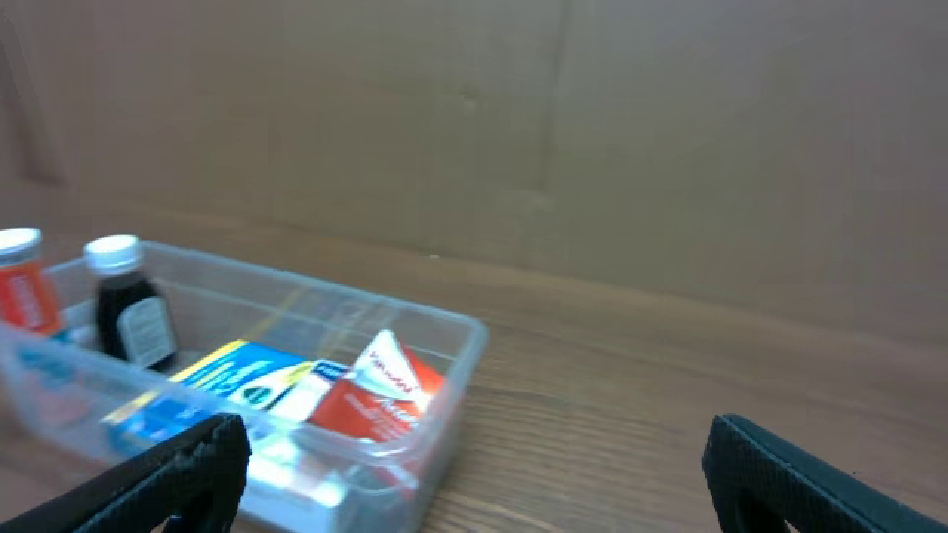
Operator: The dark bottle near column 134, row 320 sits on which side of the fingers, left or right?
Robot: left
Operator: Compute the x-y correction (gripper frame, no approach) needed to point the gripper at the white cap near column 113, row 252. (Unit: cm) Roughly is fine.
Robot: left: 26 cm, down: 7 cm
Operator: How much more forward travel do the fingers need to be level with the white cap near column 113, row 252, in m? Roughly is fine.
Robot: 0.25 m
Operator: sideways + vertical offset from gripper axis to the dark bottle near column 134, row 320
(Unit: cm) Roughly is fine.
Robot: left: 26 cm, down: 12 cm
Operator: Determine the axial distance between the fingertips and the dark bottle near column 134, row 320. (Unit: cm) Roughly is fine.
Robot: 24 cm
